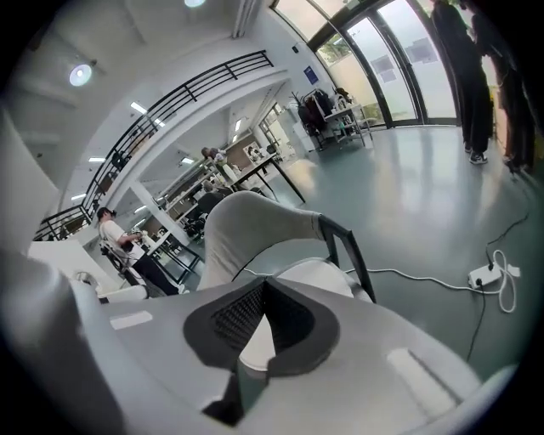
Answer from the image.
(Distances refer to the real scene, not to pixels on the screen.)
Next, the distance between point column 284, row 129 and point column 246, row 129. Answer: Best guess: 5.4 ft.
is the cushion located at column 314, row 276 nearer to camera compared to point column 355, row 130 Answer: Yes
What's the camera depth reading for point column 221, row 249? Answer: Somewhere near 1.6 ft.
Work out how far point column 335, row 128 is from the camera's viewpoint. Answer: Roughly 7.8 ft from the viewpoint.
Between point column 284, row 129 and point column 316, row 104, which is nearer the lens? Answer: Point column 316, row 104 is nearer the lens.
